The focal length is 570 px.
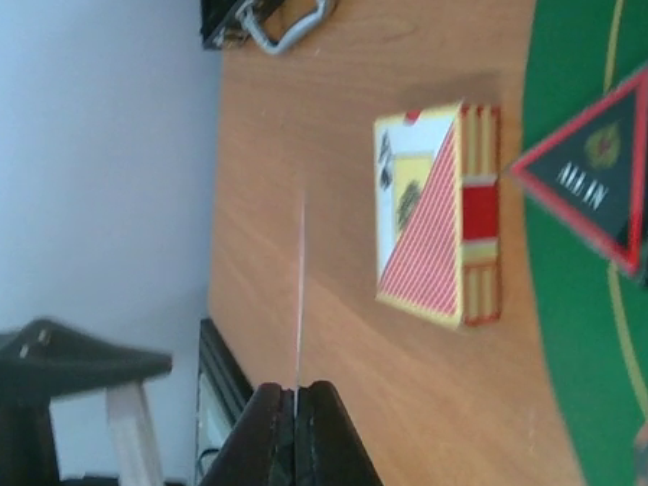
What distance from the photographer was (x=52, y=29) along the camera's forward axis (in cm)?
52.0

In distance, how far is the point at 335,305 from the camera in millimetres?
378

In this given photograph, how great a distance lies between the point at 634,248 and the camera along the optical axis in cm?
17.5

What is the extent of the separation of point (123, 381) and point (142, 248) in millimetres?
410

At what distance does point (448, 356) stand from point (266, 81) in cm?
28.1

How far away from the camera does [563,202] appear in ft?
0.64

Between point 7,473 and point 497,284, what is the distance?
0.23 meters

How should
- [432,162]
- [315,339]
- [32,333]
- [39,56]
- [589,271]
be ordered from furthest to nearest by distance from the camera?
[39,56]
[315,339]
[32,333]
[432,162]
[589,271]

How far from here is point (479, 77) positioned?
0.24m

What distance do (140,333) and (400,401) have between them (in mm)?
447

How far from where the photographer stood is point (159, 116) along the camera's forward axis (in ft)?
1.95

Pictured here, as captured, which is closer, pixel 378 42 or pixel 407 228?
pixel 407 228

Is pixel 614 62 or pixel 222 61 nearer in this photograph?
pixel 614 62

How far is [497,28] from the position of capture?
9.11 inches

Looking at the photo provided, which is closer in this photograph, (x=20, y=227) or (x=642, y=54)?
(x=642, y=54)

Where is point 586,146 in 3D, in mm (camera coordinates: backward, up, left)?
(-185, 31, -85)

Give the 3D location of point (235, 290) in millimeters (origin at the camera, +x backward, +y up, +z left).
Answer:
(-560, -47, 88)

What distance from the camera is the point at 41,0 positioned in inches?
19.97

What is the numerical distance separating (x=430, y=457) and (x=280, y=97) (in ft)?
0.90

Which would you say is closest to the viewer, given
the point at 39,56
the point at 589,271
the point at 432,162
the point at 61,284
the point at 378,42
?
the point at 589,271

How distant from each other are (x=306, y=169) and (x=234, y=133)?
0.16 meters

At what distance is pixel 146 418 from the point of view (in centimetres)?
22.6

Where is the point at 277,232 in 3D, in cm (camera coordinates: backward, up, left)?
(-45.6, 0.8, 3.8)
